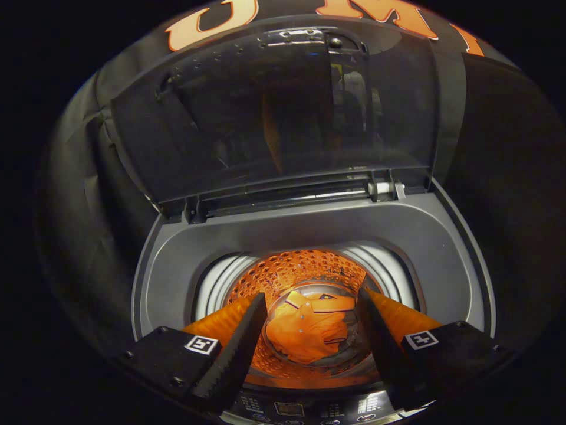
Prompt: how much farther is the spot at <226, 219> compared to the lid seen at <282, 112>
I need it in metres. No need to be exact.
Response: 0.06

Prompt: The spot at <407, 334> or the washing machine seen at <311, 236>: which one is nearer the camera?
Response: spot at <407, 334>

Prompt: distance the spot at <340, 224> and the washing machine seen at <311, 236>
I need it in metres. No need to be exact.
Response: 0.04

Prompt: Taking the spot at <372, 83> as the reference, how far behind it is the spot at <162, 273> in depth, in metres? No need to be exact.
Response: 0.08

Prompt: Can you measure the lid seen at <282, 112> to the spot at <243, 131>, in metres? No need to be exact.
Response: 0.04

